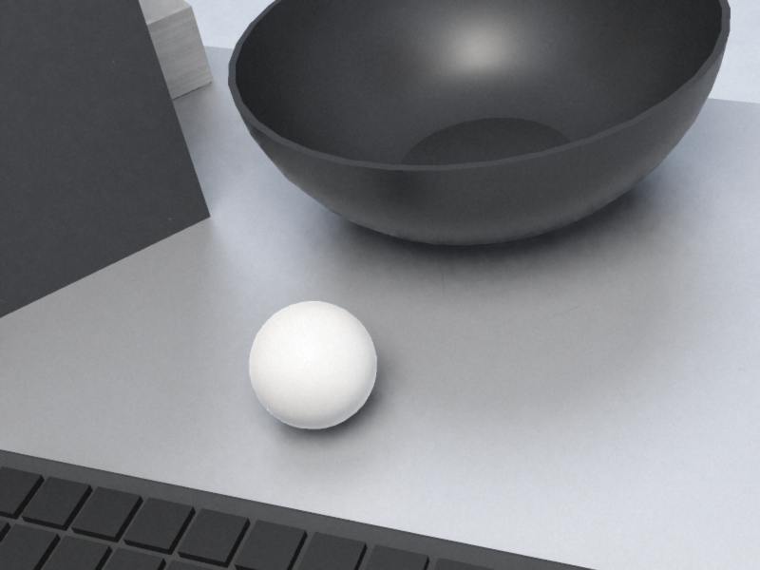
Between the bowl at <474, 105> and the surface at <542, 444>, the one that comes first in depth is the surface at <542, 444>.
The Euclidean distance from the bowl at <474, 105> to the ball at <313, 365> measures 203 mm.
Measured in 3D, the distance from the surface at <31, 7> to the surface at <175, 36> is 159 mm.
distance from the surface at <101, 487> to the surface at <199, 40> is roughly 285 mm
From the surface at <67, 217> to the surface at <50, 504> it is 141 mm.
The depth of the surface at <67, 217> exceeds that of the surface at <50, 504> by 99 mm.
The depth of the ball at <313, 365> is 331 mm.
